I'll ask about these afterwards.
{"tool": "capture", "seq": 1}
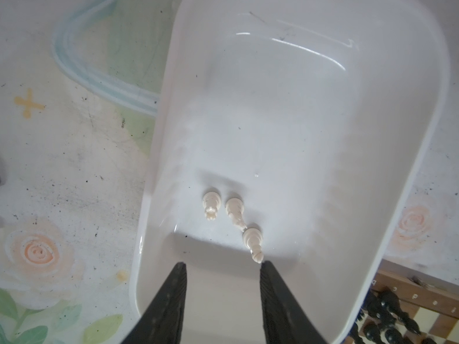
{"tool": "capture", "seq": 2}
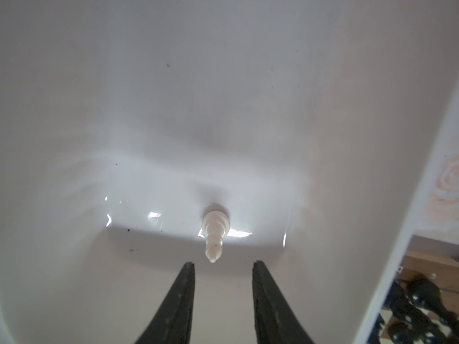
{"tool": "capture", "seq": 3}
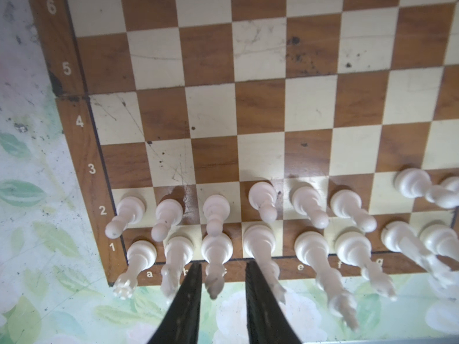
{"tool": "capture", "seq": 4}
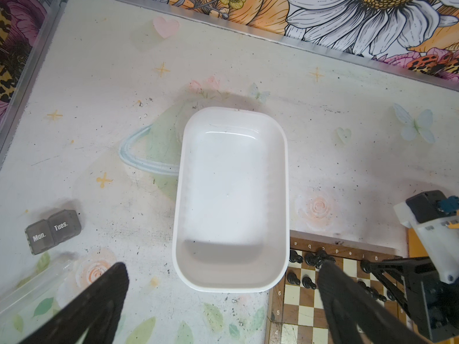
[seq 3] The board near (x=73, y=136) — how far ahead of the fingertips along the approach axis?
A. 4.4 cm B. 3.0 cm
A.
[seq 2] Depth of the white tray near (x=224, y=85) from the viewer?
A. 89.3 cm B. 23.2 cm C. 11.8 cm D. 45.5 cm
C.
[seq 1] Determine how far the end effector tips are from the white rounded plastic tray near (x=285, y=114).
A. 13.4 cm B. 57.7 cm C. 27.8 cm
A.
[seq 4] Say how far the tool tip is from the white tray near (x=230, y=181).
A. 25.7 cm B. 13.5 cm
A.
